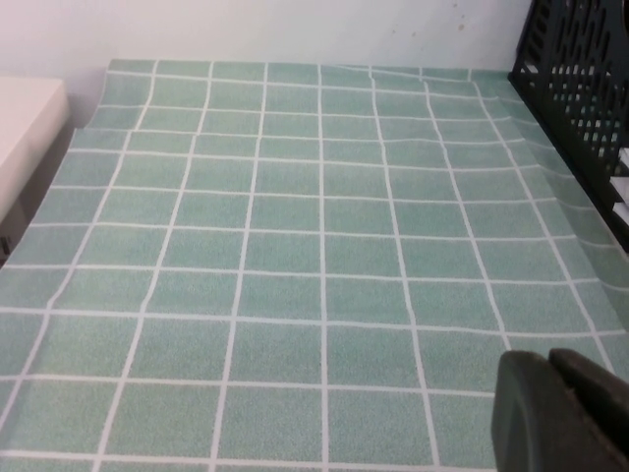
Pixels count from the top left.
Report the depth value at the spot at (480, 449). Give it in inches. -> I'd estimate 10.6 inches.
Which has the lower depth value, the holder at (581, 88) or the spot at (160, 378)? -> That's the spot at (160, 378).
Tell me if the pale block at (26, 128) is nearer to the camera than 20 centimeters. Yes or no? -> No.
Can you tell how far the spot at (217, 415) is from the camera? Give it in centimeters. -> Estimated at 27.7 centimeters.
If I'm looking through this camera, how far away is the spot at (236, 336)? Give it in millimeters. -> Maybe 314 millimeters.
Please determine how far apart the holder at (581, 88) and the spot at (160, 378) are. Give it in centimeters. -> Around 37.4 centimeters, point to point.
